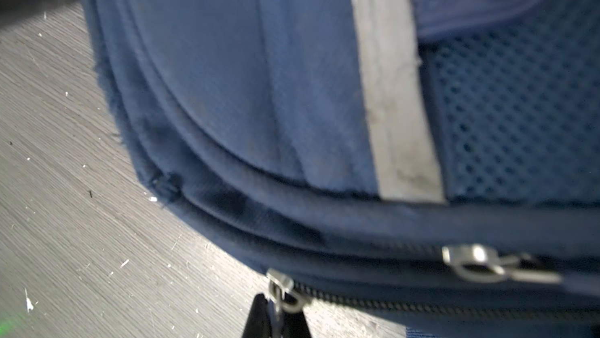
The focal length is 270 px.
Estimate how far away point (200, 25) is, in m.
0.06
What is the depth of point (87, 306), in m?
0.23
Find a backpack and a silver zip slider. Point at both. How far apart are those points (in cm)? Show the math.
Backpack: pixel (391, 87), depth: about 5.5 cm
Silver zip slider: pixel (281, 283), depth: about 8.2 cm
Difference in the image plane: about 5.4 cm
Depth difference = 8.2 - 5.5 = 2.7 cm
Total distance = sqrt(difference in the image plane^2 + depth difference^2) = sqrt(5.4^2 + 2.7^2) = 6.0 cm
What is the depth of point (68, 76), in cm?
22.8
